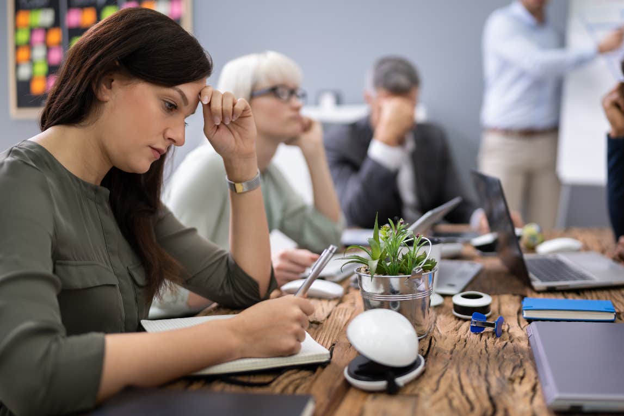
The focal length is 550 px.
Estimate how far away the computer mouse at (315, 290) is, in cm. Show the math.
Edge pixels: (281, 287), (344, 294)
Real span ≈ 12.1 cm
Span in the image = √((344 − 281)² + (294 − 287)²) = 63 px
Depth = focal length × real span / span in the image = 550 × 12.1 / 63 = 105.6 cm
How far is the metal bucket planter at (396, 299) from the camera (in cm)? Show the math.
Edge pixels: (356, 275), (435, 275)
Real span ≈ 11.1 cm
Span in the image = 435 − 356 = 79 px
Depth = focal length × real span / span in the image = 550 × 11.1 / 79 = 77.3 cm
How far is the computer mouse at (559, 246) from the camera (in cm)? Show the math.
Edge pixels: (535, 248), (582, 243)
Real span ≈ 12.6 cm
Span in the image = √((582 − 535)² + (248 − 243)²) = 47 px
Depth = focal length × real span / span in the image = 550 × 12.6 / 47 = 147.4 cm
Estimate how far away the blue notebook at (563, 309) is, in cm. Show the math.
Edge pixels: (521, 309), (615, 310)
Real span ≈ 15.2 cm
Span in the image = √((615 − 521)² + (310 − 309)²) = 94 px
Depth = focal length × real span / span in the image = 550 × 15.2 / 94 = 88.9 cm
